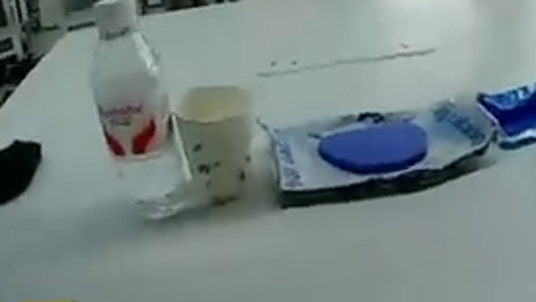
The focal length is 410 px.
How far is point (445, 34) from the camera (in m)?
0.763
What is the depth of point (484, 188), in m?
0.340
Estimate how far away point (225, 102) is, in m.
0.339
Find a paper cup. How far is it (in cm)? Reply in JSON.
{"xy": [227, 133], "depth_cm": 30.7}
